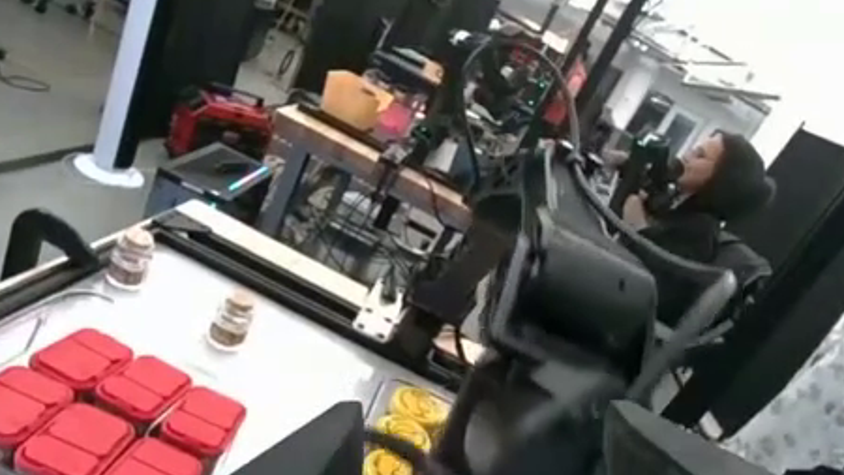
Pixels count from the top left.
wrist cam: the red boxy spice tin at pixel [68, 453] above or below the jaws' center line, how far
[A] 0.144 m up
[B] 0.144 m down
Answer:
B
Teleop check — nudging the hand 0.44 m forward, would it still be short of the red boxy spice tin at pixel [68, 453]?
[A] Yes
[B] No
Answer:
B
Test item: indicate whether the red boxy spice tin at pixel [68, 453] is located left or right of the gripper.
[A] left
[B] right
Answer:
A
